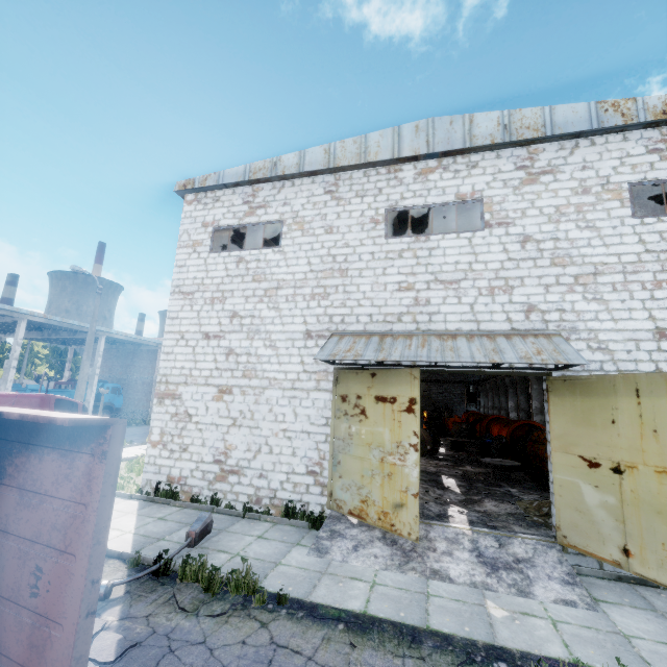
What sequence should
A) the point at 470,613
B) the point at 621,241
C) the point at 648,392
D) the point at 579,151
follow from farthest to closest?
the point at 579,151 → the point at 621,241 → the point at 648,392 → the point at 470,613

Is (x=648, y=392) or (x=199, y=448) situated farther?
(x=199, y=448)

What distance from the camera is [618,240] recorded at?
341 inches

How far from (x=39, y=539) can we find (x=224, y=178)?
39.4 ft

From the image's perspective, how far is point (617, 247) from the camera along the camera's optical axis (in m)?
8.63

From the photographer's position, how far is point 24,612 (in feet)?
10.2

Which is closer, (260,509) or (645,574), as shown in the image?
(645,574)

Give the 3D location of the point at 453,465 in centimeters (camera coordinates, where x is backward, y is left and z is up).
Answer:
(-1705, -615, -674)

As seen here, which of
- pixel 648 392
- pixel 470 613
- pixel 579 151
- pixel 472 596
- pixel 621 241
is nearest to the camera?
pixel 470 613

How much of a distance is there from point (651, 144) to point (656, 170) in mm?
788

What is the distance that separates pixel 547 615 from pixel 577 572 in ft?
7.20

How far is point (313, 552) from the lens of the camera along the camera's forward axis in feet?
24.5

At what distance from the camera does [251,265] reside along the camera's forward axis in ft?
38.1

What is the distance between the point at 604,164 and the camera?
29.9 feet

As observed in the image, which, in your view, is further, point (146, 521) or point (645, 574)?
point (146, 521)

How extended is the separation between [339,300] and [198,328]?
203 inches

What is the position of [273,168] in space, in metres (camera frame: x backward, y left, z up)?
(-11.82, 2.12, 5.85)

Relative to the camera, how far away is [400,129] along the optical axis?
10719 mm

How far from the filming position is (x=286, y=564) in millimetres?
6957

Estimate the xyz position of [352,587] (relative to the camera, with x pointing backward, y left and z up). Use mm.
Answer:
(-6242, -361, -4750)

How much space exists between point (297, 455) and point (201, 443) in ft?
11.0

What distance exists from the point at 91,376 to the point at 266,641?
1199 inches

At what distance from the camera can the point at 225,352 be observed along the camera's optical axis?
11.2 metres
